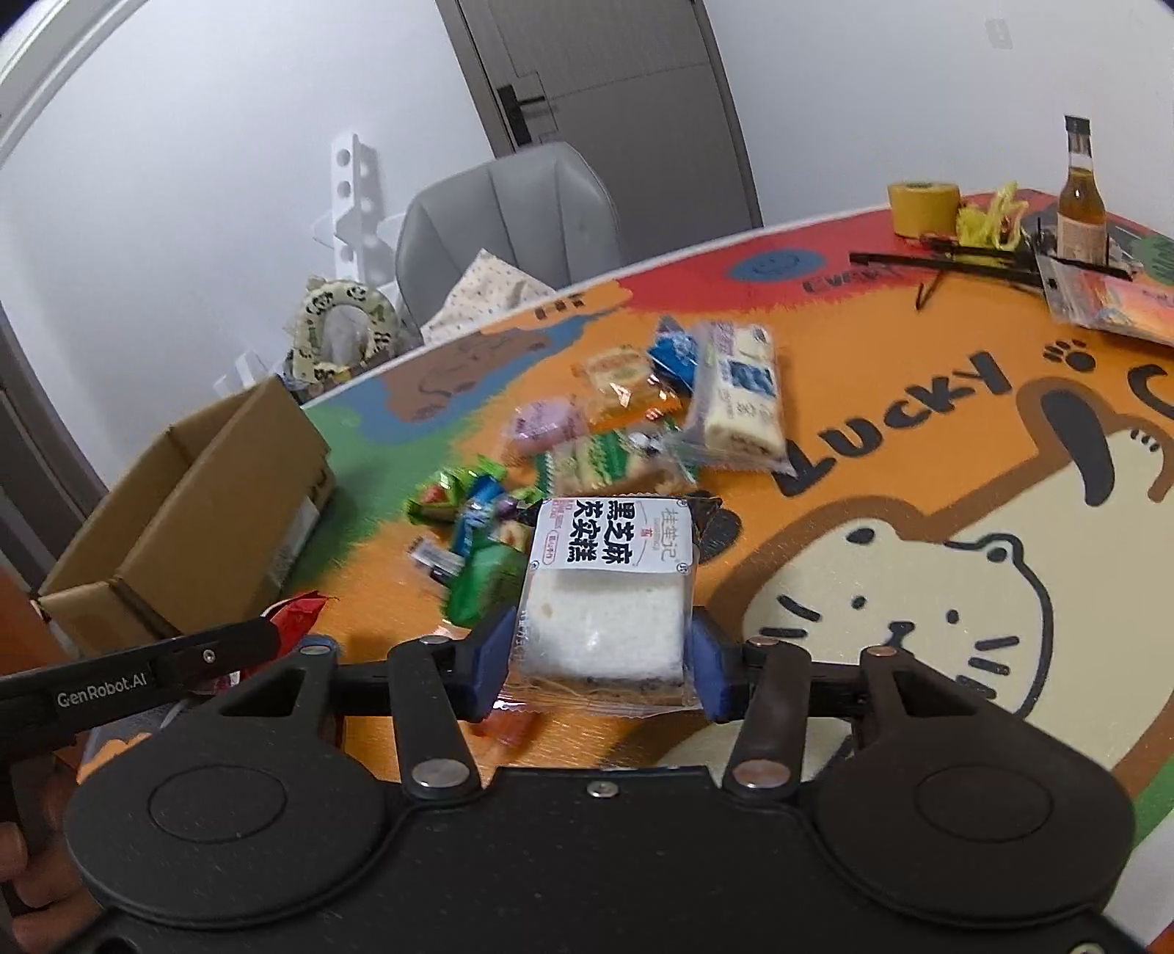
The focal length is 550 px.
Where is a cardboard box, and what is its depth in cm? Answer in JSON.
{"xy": [193, 544], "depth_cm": 23.5}
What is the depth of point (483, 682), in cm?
9.9
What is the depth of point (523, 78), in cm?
149.7
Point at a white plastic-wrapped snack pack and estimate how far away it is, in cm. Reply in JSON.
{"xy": [605, 607], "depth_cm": 13.8}
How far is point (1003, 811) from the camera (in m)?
0.041
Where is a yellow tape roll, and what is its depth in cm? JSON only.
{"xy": [923, 207], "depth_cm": 42.4}
